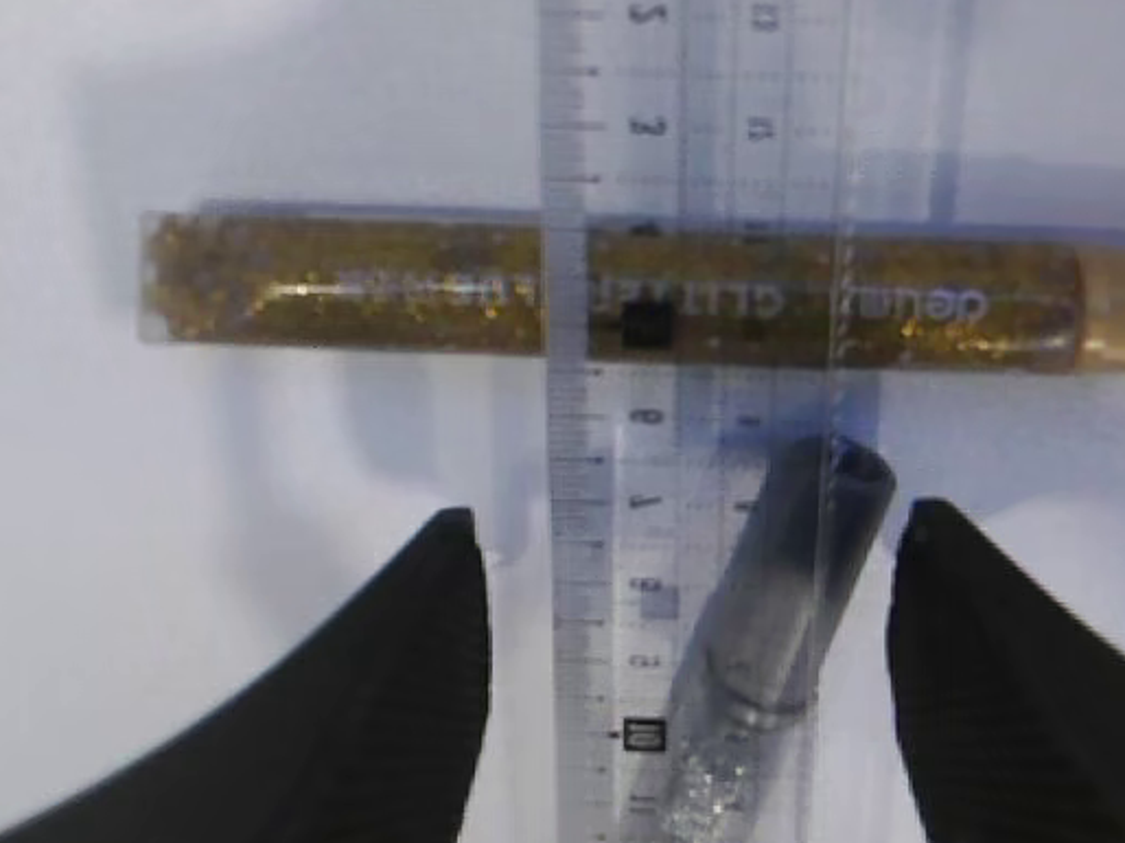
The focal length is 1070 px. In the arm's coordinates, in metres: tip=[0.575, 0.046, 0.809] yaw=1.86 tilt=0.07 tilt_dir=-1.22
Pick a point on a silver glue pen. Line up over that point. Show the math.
Silver glue pen: pixel (767, 647)
Going straight down, the gripper lands at: (684, 535)
Gap right in the image ≈ 0.011 m
Gap up in the image ≈ -0.014 m
Image right, in the arm's axes = (cos(yaw), sin(yaw)) = (cos(1.86), sin(1.86)) = (-0.285, 0.958)
Image up, in the arm's axes = (-sin(yaw), cos(yaw)) = (-0.958, -0.285)
Move = gap right × image right + gap up × image up = 0.011 × (-0.285, 0.958) + (-0.014) × (-0.958, -0.285) = (0.010, 0.015) m
New position = tip + move = (0.575, 0.046) + (0.010, 0.015) = (0.585, 0.061) m
Distance to move = √(0.010² + 0.015²) = 0.018 m
Lined up before moving (within 0.02 m)? 0.018 < 0.02, so yes
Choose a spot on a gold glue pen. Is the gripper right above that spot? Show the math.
Gold glue pen: pixel (648, 290)
Going straight down, the gripper lands at: (684, 535)
Gap right in the image ≈ -0.004 m
Gap up in the image ≈ 0.030 m
Image right, in the arm's axes = (cos(yaw), sin(yaw)) = (cos(1.86), sin(1.86)) = (-0.285, 0.958)
Image up, in the arm's axes = (-sin(yaw), cos(yaw)) = (-0.958, -0.285)
Move = gap right × image right + gap up × image up = -0.004 × (-0.285, 0.958) + 0.030 × (-0.958, -0.285) = (-0.028, -0.012) m
New position = tip + move = (0.575, 0.046) + (-0.028, -0.012) = (0.547, 0.034) m
Distance to move = √((-0.028)² + (-0.012)²) = 0.030 m
Lined up (within 0.02 m)? 0.030 ≥ 0.02, so no
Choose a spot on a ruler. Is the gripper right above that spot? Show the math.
Ruler: pixel (712, 154)
Going straight down, the gripper lands at: (684, 535)
Gap right in the image ≈ 0.003 m
Gap up in the image ≈ 0.044 m
Image right, in the arm's axes = (cos(yaw), sin(yaw)) = (cos(1.86), sin(1.86)) = (-0.285, 0.958)
Image up, in the arm's axes = (-sin(yaw), cos(yaw)) = (-0.958, -0.285)
Move = gap right × image right + gap up × image up = 0.003 × (-0.285, 0.958) + 0.044 × (-0.958, -0.285) = (-0.043, -0.010) m
New position = tip + move = (0.575, 0.046) + (-0.043, -0.010) = (0.532, 0.036) m
Distance to move = √((-0.043)² + (-0.010)²) = 0.044 m
Lined up (within 0.02 m)? 0.044 ≥ 0.02, so no
